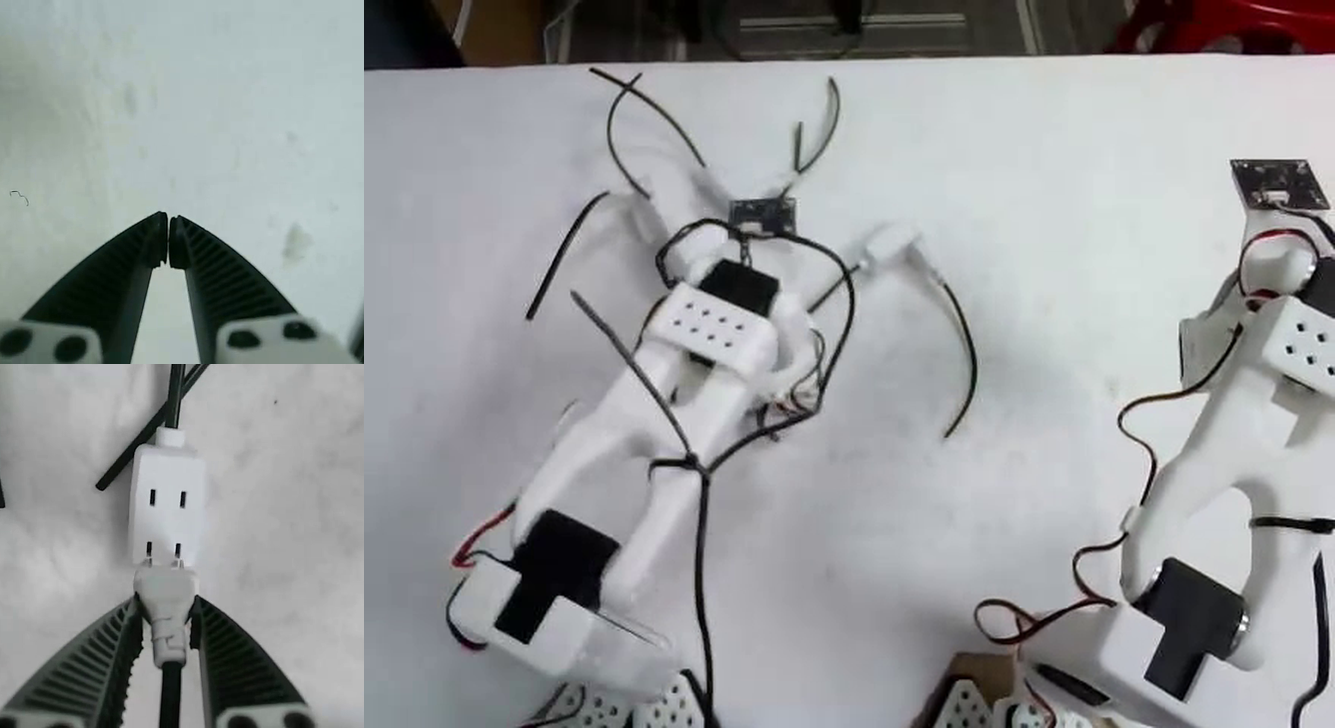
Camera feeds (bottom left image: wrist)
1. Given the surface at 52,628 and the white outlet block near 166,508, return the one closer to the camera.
The white outlet block near 166,508.
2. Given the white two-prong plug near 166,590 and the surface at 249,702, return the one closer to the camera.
The surface at 249,702.
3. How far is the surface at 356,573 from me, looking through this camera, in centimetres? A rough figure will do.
It's 17 centimetres away.
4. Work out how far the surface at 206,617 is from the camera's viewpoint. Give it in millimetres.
Depth: 115 millimetres.
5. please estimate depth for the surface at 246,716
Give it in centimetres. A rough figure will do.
Looks like 8 centimetres.
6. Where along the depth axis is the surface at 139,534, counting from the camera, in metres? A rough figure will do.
0.14 metres or so.
